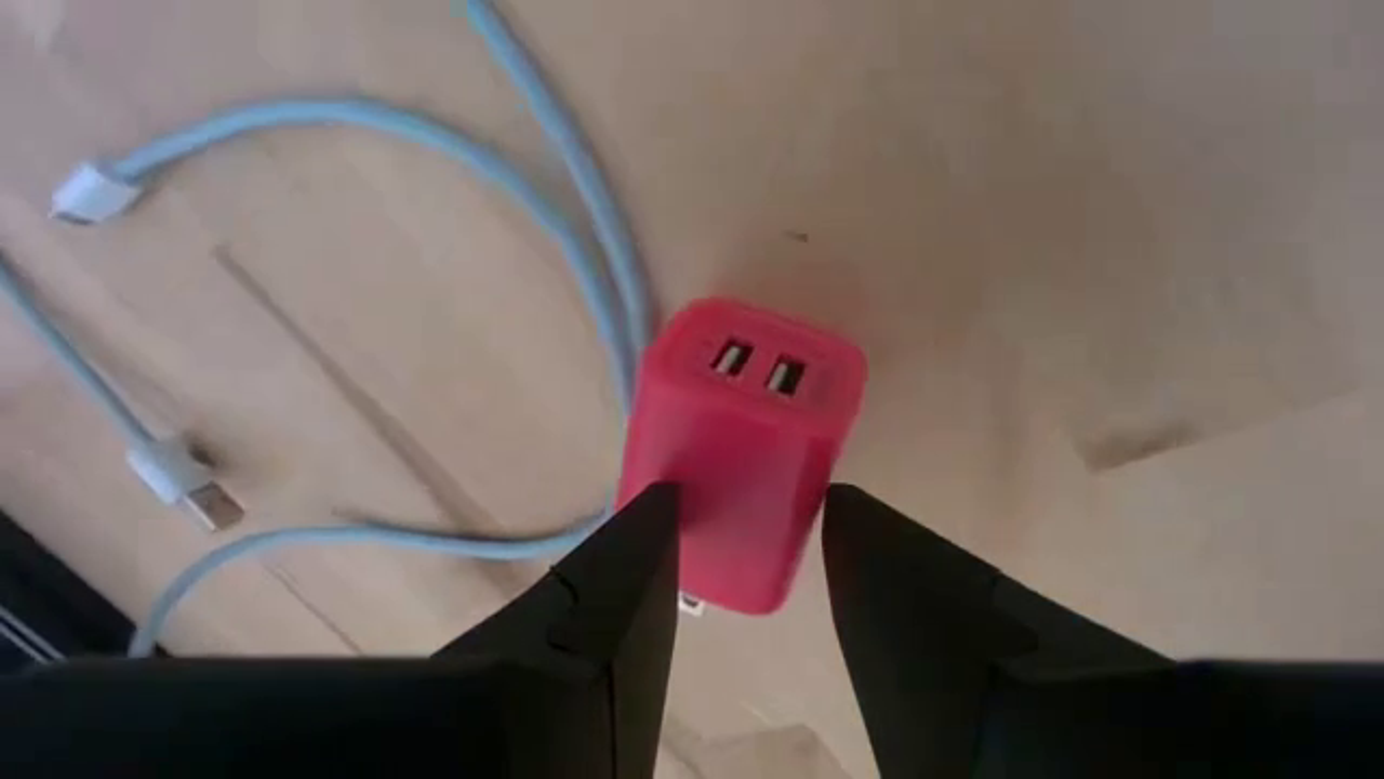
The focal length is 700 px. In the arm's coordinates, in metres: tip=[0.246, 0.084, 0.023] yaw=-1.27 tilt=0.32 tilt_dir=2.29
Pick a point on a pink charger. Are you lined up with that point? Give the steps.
Pink charger: pixel (742, 451)
Spot straight below the gripper: (762, 517)
Error right in the image ~ -0.003 m
Error up in the image ~ 0.014 m
Image right, in the arm's axes = (cos(yaw), sin(yaw)) = (cos(-1.27), sin(-1.27)) = (0.296, -0.955)
Image up, in the arm's axes = (-sin(yaw), cos(yaw)) = (0.955, 0.296)
Move = error right * image right + error up * image up = -0.003 * (0.296, -0.955) + 0.014 * (0.955, 0.296) = (0.012, 0.007) m
Goal = tip + move = (0.246, 0.084) + (0.012, 0.007) = (0.258, 0.091) m
Distance to move = sqrt(0.012**2 + 0.007**2) = 0.014 m
Lined up (within 0.02 m)? 0.014 < 0.02, so yes
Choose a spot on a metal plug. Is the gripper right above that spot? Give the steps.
Metal plug: pixel (182, 477)
Spot straight below the gripper: (762, 517)
Error right in the image ~ -0.166 m
Error up in the image ~ -0.040 m (measured parallel to the ground, though from here the point appears above the landing spot)
Image right, in the arm's axes = (cos(yaw), sin(yaw)) = (cos(-1.27), sin(-1.27)) = (0.296, -0.955)
Image up, in the arm's axes = (-sin(yaw), cos(yaw)) = (0.955, 0.296)
Move = error right * image right + error up * image up = -0.166 * (0.296, -0.955) + (-0.040) * (0.955, 0.296) = (-0.087, 0.147) m
Goal = tip + move = (0.246, 0.084) + (-0.087, 0.147) = (0.159, 0.231) m
Distance to move = sqrt((-0.087)**2 + 0.147**2) = 0.171 m
Lined up (within 0.02 m)? 0.171 >= 0.02, so no
